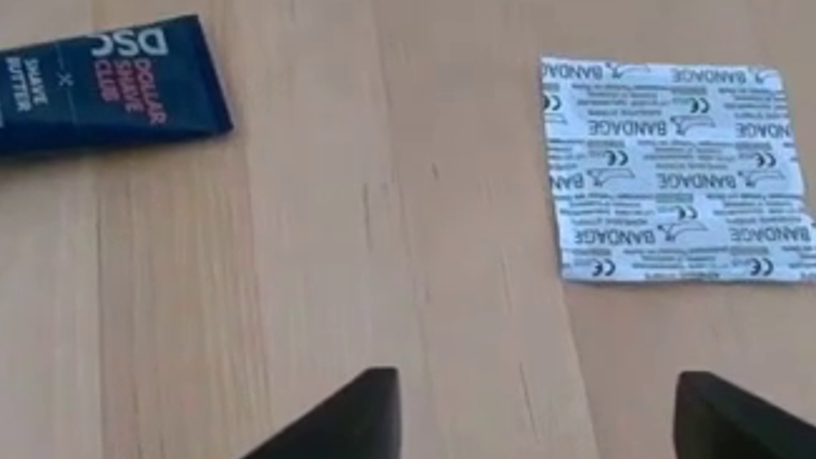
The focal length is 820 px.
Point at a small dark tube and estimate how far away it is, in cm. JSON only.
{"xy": [109, 89], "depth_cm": 25.0}
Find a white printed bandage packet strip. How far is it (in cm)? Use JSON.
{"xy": [671, 149], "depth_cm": 28.2}
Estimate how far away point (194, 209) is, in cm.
25.4
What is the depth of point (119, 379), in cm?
23.4
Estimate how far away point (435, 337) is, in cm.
25.0
